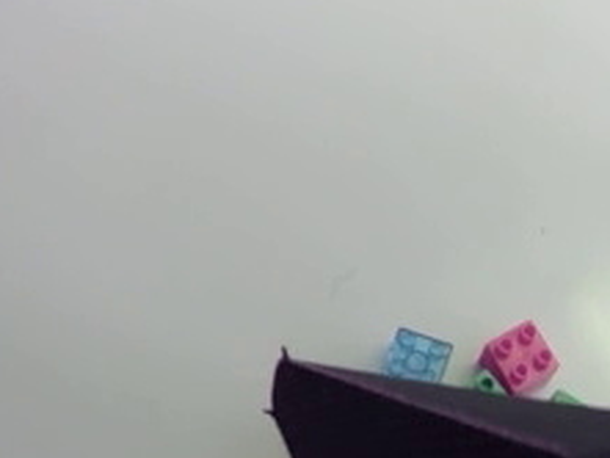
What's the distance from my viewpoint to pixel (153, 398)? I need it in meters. About 0.323 m.
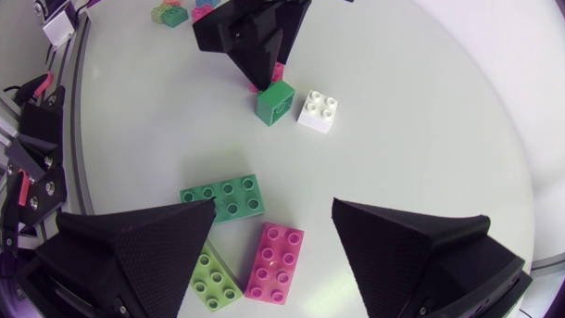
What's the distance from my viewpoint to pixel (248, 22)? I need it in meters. About 0.104 m.
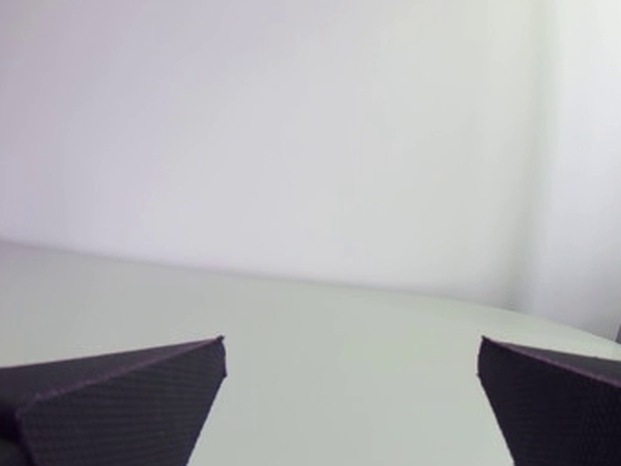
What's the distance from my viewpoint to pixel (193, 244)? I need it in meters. About 0.813 m.
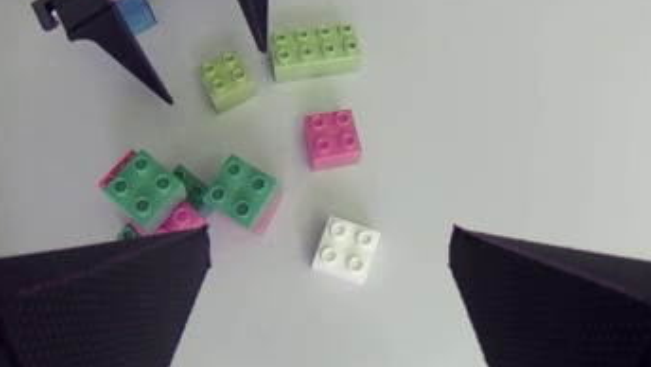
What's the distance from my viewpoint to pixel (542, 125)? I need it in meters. About 0.298 m.
